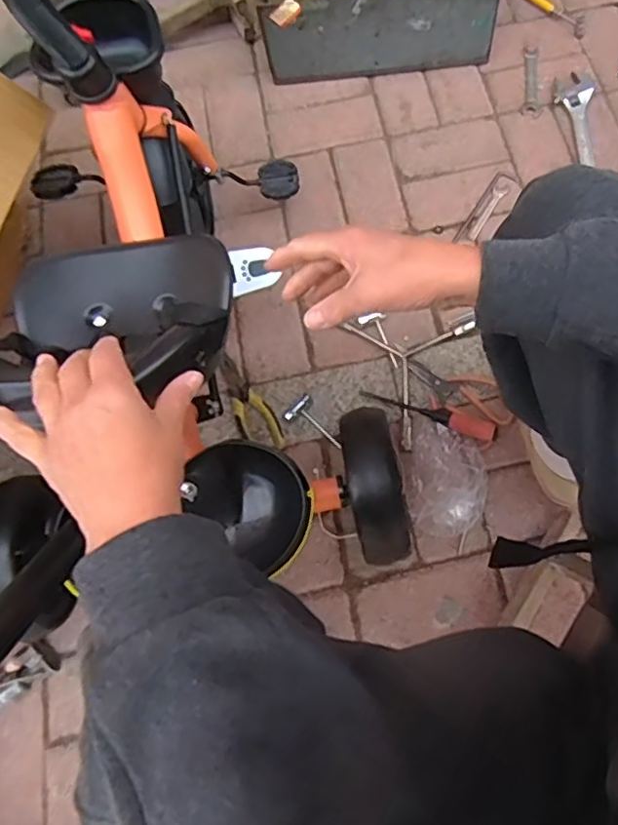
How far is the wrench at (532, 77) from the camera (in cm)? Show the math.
Edge pixels: (533, 48), (530, 115)
Real size across the line of sight ≈ 12.2 cm
Apparent size = √((533 − 530)² + (115 − 48)²) = 67 px
Focal length ≈ 610 px
Depth = focal length × real size / apparent size = 610 × 12.2 / 67 = 111.1 cm
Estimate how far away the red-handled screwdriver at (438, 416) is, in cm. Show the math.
Edge pixels: (362, 390), (494, 440)
Real size across the line of sight ≈ 20.3 cm
Apparent size = √((494 − 362)² + (440 − 390)²) = 141 px
Depth = focal length × real size / apparent size = 610 × 20.3 / 141 = 87.8 cm
